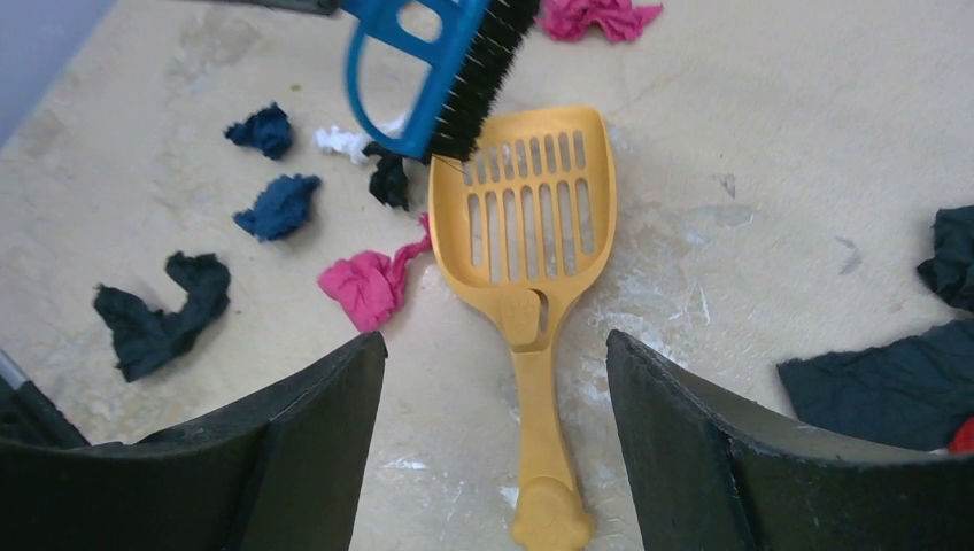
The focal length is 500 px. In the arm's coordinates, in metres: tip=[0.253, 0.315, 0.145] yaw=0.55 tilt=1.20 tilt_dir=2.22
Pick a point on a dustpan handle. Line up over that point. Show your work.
Dustpan handle: pixel (542, 459)
Where the gripper would land: (549, 413)
Error right in the picture: about -0.005 m
Error up in the picture: about -0.022 m
Picture right, in the arm's axes = (cos(yaw), sin(yaw)) = (cos(0.55), sin(0.55)) = (0.853, 0.523)
Picture up, in the arm's axes = (-sin(yaw), cos(yaw)) = (-0.523, 0.853)
Move = error right * picture right + error up * picture up = -0.005 * (0.853, 0.523) + (-0.022) * (-0.523, 0.853) = (0.007, -0.021) m
New position = tip + move = (0.253, 0.315) + (0.007, -0.021) = (0.260, 0.294) m
Distance to move = sqrt(0.007^2 + (-0.021)^2) = 0.022 m
Already lined up (within 0.02 m)? 0.022 >= 0.02, so no
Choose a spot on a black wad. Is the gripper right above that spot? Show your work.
Black wad: pixel (155, 316)
Where the gripper would land: (549, 413)
Error right in the picture: about -0.267 m
Error up in the picture: about 0.072 m
Picture right, in the arm's axes = (cos(yaw), sin(yaw)) = (cos(0.55), sin(0.55)) = (0.853, 0.523)
Picture up, in the arm's axes = (-sin(yaw), cos(yaw)) = (-0.523, 0.853)
Move = error right * picture right + error up * picture up = -0.267 * (0.853, 0.523) + 0.072 * (-0.523, 0.853) = (-0.265, -0.078) m
New position = tip + move = (0.253, 0.315) + (-0.265, -0.078) = (-0.012, 0.237) m
Distance to move = sqrt((-0.265)^2 + (-0.078)^2) = 0.276 m
Lined up (within 0.02 m)? 0.276 >= 0.02, so no
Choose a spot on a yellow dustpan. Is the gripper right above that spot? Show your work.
Yellow dustpan: pixel (531, 247)
Where the gripper would land: (549, 413)
Error right in the picture: about -0.010 m
Error up in the picture: about 0.097 m
Picture right, in the arm's axes = (cos(yaw), sin(yaw)) = (cos(0.55), sin(0.55)) = (0.853, 0.523)
Picture up, in the arm's axes = (-sin(yaw), cos(yaw)) = (-0.523, 0.853)
Move = error right * picture right + error up * picture up = -0.010 * (0.853, 0.523) + 0.097 * (-0.523, 0.853) = (-0.059, 0.078) m
New position = tip + move = (0.253, 0.315) + (-0.059, 0.078) = (0.194, 0.393) m
Distance to move = sqrt((-0.059)^2 + 0.078^2) = 0.098 m
Lined up (within 0.02 m)? 0.098 >= 0.02, so no
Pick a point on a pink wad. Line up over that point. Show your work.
Pink wad: pixel (365, 287)
Where the gripper would land: (549, 413)
Error right in the picture: about -0.108 m
Error up in the picture: about 0.077 m
Picture right, in the arm's axes = (cos(yaw), sin(yaw)) = (cos(0.55), sin(0.55)) = (0.853, 0.523)
Picture up, in the arm's axes = (-sin(yaw), cos(yaw)) = (-0.523, 0.853)
Move = error right * picture right + error up * picture up = -0.108 * (0.853, 0.523) + 0.077 * (-0.523, 0.853) = (-0.132, 0.009) m
New position = tip + move = (0.253, 0.315) + (-0.132, 0.009) = (0.121, 0.324) m
Distance to move = sqrt((-0.132)^2 + 0.009^2) = 0.132 m
Already lined up (within 0.02 m)? 0.132 >= 0.02, so no
